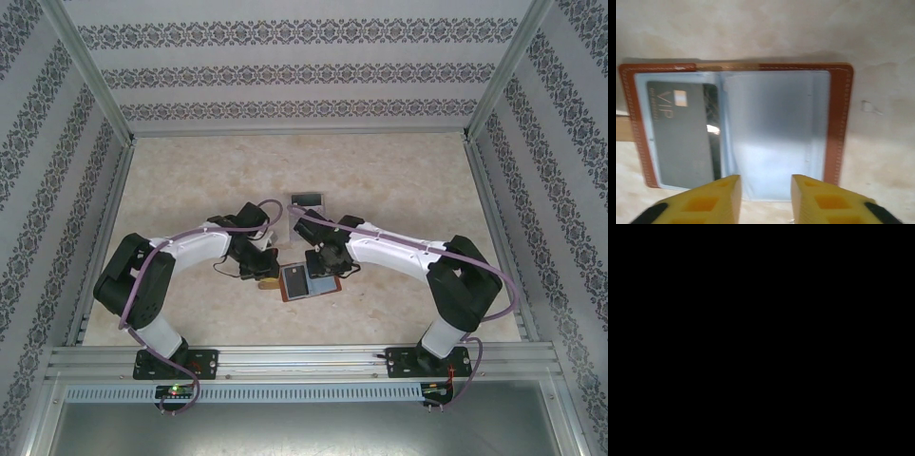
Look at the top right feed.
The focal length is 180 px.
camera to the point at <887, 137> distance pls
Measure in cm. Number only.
12.7
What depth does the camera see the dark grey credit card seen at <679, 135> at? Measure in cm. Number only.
13.4
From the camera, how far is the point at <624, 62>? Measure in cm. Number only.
13.3
